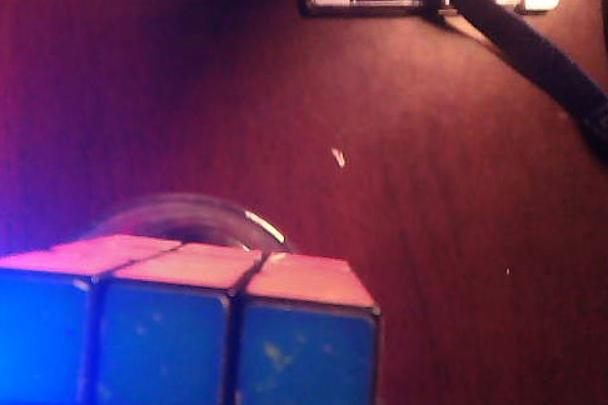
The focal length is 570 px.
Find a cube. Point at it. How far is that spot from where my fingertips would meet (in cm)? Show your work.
Where the fingertips would meet: pixel (176, 394), depth ≈ 9.6 cm
Cube: pixel (310, 318), depth ≈ 7.5 cm
Forward = object depth − fingertip depth = 7.5 − 9.6 = -2.1 cm
Right of the fingertips ≈ 2.0 cm
Down from the fingertips ≈ -1.8 cm
Straight-line distance = √(forward² + right² + down²) = √((-2.1)² + 2.0² + (-1.8)²) = 3.4 cm
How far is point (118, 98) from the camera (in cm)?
24.1
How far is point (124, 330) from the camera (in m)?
0.08
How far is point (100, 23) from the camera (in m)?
0.24
